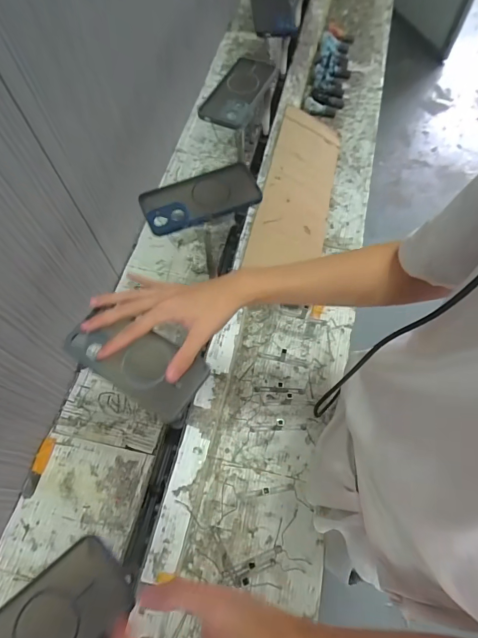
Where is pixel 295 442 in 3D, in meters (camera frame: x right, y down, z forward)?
(0.111, 0.241, 0.686)

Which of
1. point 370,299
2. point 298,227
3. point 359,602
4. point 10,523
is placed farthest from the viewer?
point 298,227

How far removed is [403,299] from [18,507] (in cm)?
66.7

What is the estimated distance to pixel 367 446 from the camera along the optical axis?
0.38 m

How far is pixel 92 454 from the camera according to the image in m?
0.61

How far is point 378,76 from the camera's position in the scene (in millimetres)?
1248

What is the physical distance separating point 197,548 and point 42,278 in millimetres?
516

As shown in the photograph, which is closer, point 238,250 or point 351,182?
point 238,250

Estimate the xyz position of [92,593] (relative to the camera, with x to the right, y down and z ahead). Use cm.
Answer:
(-12.9, 24.1, 30.7)

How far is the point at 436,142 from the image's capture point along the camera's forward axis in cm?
227.9

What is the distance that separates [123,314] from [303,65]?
44.87 inches

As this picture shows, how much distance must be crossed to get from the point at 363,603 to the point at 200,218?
0.60m

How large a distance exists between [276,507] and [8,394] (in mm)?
475

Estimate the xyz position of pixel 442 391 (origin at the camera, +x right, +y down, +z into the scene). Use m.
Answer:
(0.162, 0.058, 0.279)

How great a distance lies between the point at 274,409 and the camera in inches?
28.36

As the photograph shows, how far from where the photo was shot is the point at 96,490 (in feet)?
1.93

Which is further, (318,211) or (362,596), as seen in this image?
(318,211)

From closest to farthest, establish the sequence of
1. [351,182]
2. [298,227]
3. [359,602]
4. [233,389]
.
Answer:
[359,602] < [233,389] < [298,227] < [351,182]

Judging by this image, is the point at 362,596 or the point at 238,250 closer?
the point at 362,596

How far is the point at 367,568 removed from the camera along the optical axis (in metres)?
0.40

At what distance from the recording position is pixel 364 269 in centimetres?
41.8

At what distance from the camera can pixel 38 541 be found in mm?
556

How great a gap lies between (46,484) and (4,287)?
1.102 ft
